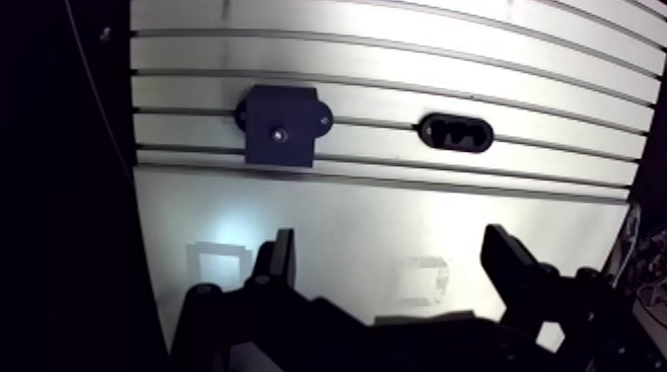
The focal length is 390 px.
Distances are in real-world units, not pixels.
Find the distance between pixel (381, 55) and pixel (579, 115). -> around 31.7 cm
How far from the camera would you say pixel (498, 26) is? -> around 43.5 cm
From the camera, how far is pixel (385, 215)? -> around 52.2 cm
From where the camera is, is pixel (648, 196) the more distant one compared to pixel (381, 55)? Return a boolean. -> true
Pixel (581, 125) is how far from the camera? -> around 49.0 cm
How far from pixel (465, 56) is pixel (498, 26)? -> around 6.2 cm
